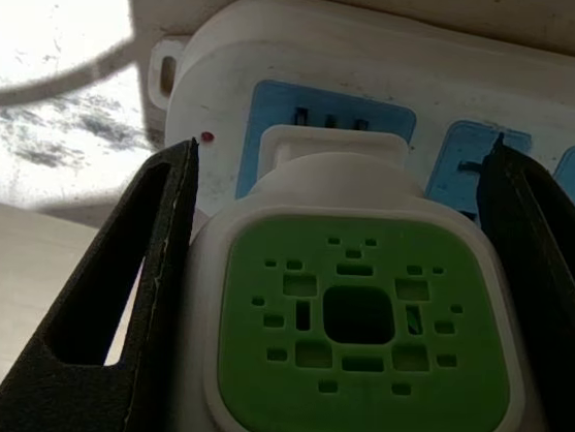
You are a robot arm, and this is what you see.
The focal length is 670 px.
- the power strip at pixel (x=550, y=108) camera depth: 15cm
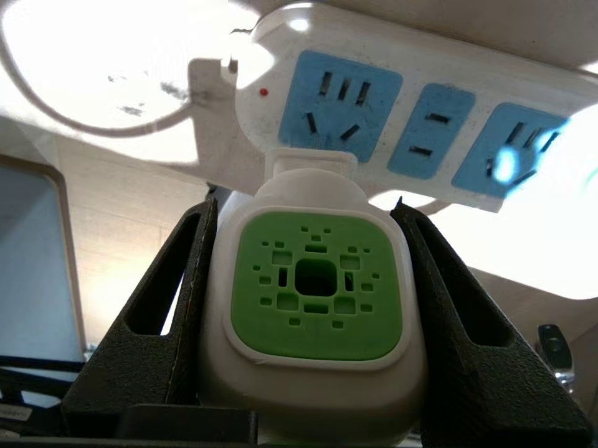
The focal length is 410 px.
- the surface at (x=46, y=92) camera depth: 19cm
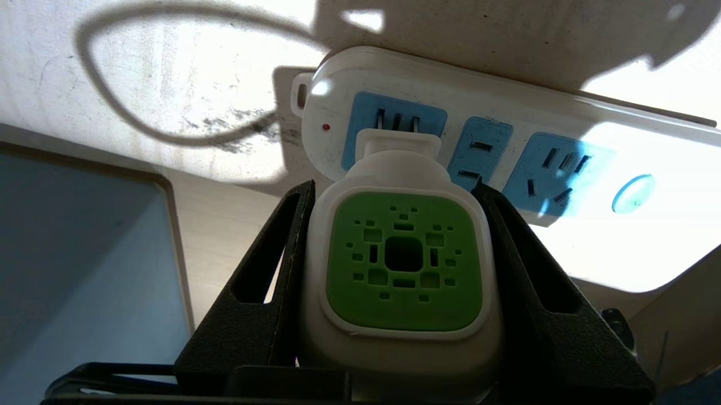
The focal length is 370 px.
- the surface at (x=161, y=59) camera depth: 17cm
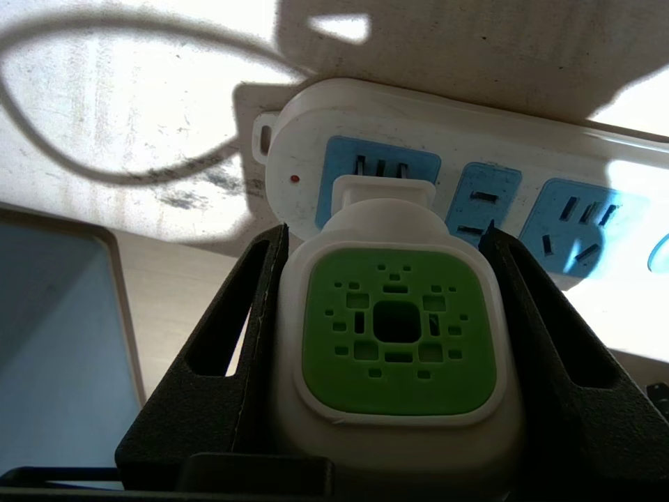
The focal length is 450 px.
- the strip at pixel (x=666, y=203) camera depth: 15cm
